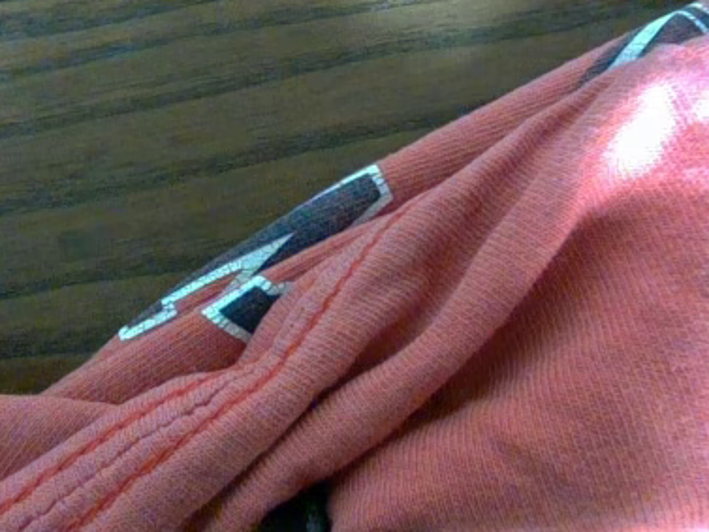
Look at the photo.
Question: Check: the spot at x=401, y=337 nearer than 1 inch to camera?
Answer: No

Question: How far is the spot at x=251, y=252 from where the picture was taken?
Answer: About 3.5 inches

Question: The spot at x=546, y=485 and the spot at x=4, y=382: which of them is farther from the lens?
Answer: The spot at x=4, y=382

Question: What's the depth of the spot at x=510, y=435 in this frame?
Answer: About 2.8 inches

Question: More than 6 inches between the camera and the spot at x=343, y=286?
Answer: No

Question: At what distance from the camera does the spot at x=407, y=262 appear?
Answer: About 3.1 inches

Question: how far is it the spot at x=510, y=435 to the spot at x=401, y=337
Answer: About 0.7 inches

